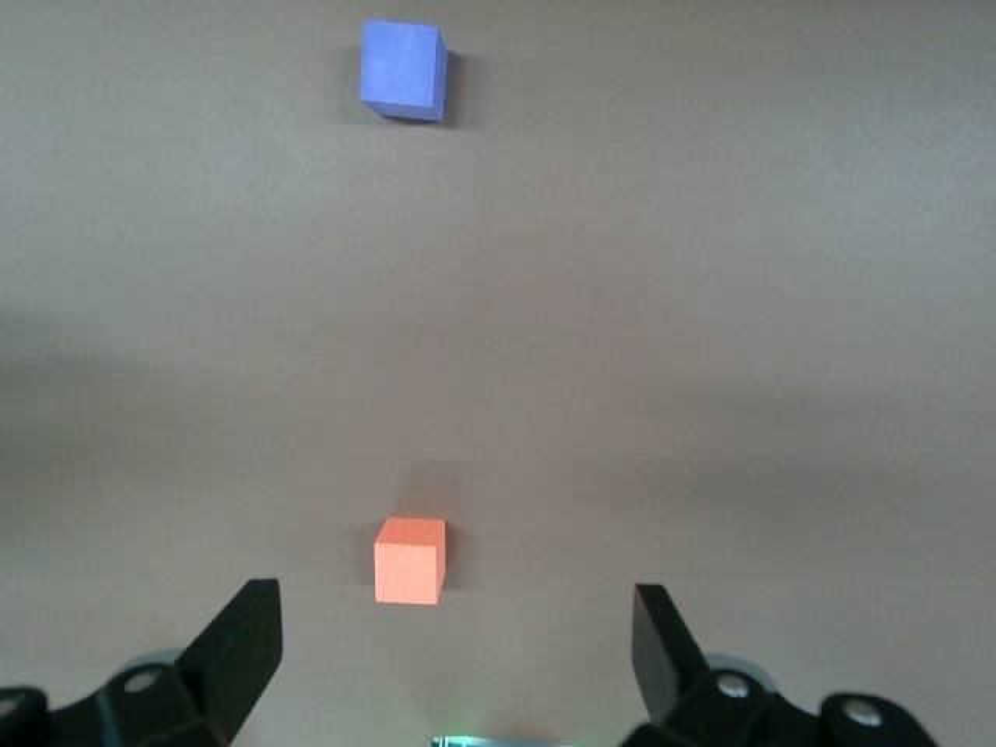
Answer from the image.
Should the gripper translate right or left in the image frame to decrease separation from the orange block located at column 410, row 548?
=> left
Going sideways, which direction moves the gripper away from the blue block located at column 402, row 63: right or left?
=> right
relative to the orange block located at column 410, row 548, is the blue block located at column 402, row 63 down or up in the photo
=> up
